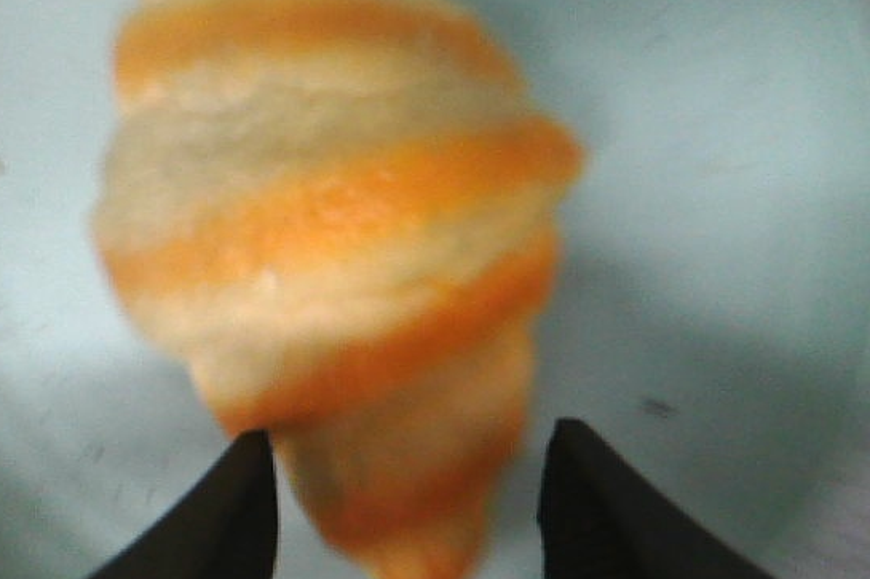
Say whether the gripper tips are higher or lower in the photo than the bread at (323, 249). lower
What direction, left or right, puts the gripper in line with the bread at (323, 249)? left
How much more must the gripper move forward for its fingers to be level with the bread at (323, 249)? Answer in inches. ~0.5in
